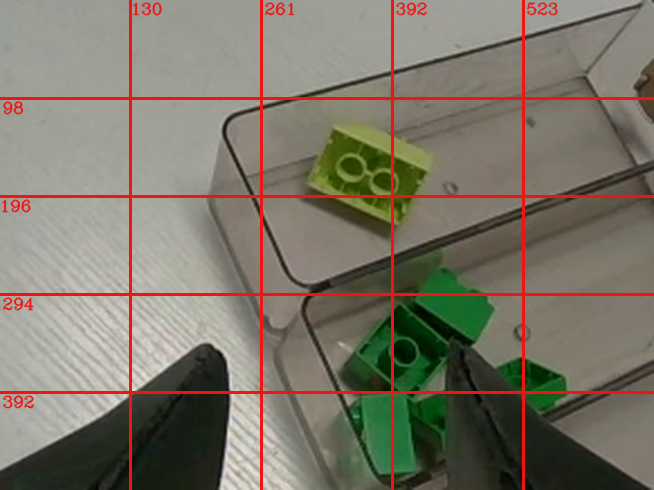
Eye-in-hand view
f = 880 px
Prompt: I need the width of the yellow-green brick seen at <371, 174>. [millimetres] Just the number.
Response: 47

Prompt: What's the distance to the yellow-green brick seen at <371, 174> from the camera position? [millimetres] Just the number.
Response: 393

